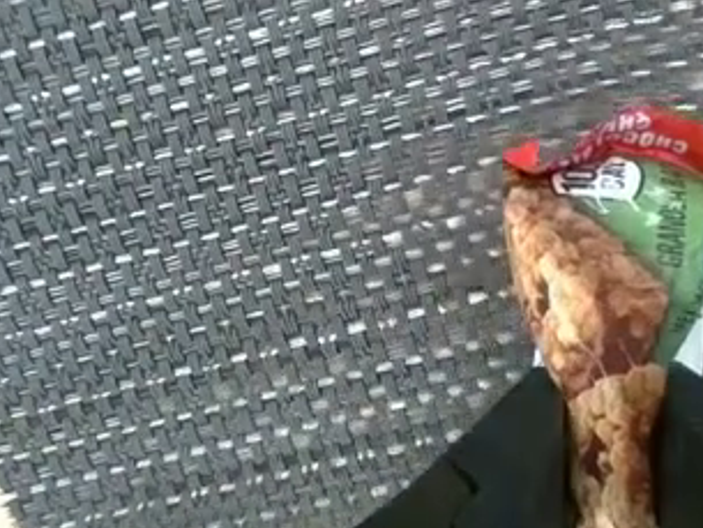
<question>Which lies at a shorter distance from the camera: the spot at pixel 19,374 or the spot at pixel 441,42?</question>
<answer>The nearer to the camera, of the spot at pixel 19,374 and the spot at pixel 441,42, is the spot at pixel 441,42.</answer>
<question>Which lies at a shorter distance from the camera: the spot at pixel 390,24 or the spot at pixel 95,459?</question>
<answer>The nearer to the camera, of the spot at pixel 390,24 and the spot at pixel 95,459, is the spot at pixel 390,24.</answer>
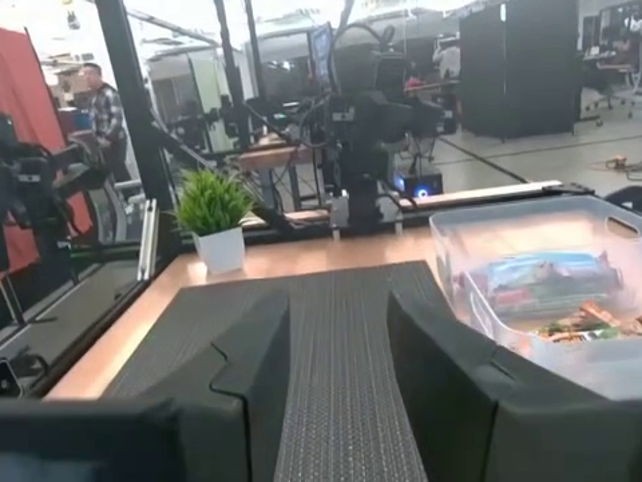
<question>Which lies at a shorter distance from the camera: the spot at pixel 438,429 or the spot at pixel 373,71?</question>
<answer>The nearer to the camera, of the spot at pixel 438,429 and the spot at pixel 373,71, is the spot at pixel 438,429.</answer>
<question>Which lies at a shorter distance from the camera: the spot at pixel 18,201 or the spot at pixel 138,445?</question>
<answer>The nearer to the camera, of the spot at pixel 18,201 and the spot at pixel 138,445, is the spot at pixel 138,445.</answer>
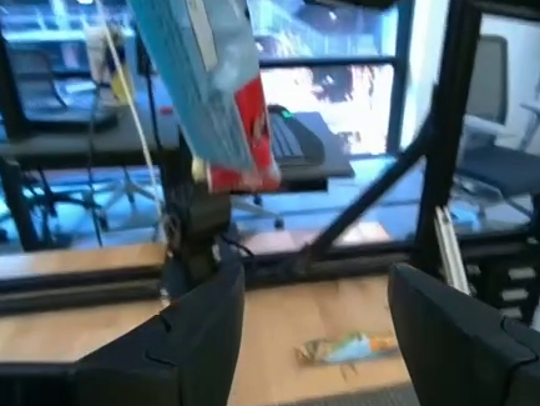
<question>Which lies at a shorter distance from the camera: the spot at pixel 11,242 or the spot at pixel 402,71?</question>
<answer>The nearer to the camera, of the spot at pixel 11,242 and the spot at pixel 402,71, is the spot at pixel 11,242.</answer>
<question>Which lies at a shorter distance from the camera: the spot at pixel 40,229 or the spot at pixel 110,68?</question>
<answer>The nearer to the camera, of the spot at pixel 40,229 and the spot at pixel 110,68, is the spot at pixel 110,68.</answer>
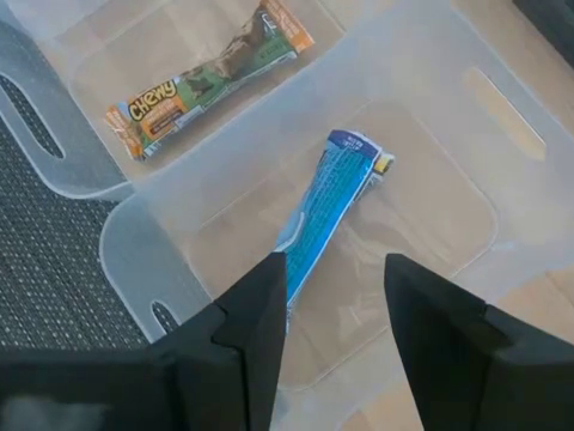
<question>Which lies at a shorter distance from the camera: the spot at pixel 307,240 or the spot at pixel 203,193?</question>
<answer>The nearer to the camera, of the spot at pixel 307,240 and the spot at pixel 203,193, is the spot at pixel 307,240.</answer>
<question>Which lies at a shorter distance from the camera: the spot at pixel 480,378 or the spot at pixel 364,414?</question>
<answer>The nearer to the camera, of the spot at pixel 480,378 and the spot at pixel 364,414, is the spot at pixel 480,378.</answer>
